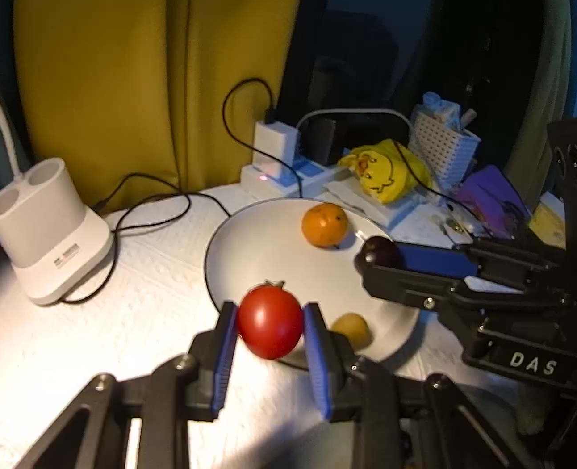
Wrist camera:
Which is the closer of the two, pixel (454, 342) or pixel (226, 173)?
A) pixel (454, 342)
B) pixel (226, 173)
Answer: A
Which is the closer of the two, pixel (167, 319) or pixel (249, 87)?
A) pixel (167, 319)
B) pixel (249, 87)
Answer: A
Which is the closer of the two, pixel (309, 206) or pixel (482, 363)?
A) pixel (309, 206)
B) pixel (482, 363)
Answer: B
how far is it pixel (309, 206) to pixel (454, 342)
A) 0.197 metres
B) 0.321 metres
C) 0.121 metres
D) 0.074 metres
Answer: A
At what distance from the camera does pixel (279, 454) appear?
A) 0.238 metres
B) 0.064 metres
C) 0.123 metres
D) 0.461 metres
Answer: C
